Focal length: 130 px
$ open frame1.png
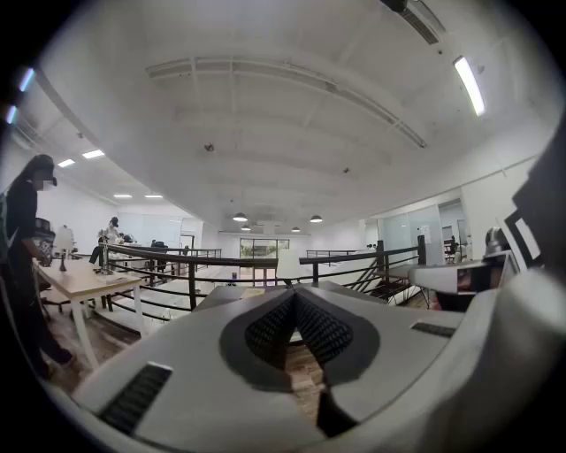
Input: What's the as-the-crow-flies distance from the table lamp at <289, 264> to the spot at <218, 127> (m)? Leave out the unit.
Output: 3.00
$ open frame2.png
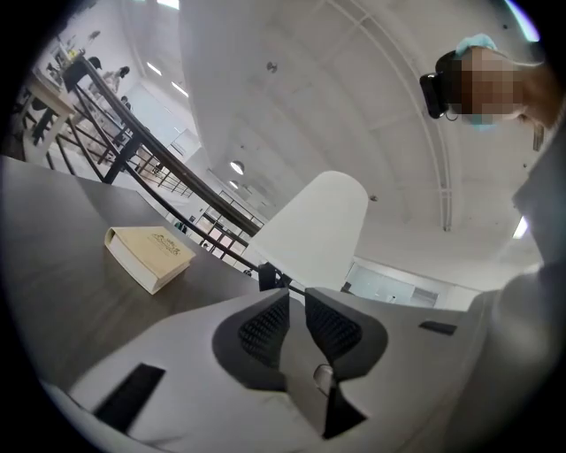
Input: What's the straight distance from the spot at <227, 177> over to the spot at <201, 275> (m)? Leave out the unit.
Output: 5.23
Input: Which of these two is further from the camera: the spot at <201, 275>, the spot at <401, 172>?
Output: spot at <401, 172>
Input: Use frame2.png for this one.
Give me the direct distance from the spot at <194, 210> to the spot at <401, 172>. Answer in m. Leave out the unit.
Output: 6.68
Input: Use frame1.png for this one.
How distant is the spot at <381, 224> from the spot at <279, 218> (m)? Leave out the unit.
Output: 4.61
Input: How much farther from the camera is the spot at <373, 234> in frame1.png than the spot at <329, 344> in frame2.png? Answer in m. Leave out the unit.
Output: 5.18
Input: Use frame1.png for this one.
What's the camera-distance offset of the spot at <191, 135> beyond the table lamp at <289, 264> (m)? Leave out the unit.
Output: 1.45
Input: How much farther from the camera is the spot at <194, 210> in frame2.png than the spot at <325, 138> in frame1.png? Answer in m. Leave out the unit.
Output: 2.11
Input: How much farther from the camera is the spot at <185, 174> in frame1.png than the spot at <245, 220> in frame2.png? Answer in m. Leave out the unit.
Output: 1.85
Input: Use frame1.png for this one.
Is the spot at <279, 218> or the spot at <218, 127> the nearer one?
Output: spot at <218, 127>
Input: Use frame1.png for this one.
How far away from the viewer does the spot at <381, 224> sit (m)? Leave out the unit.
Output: 5.20
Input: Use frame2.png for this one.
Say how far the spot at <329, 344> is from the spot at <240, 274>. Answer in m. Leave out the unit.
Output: 0.72
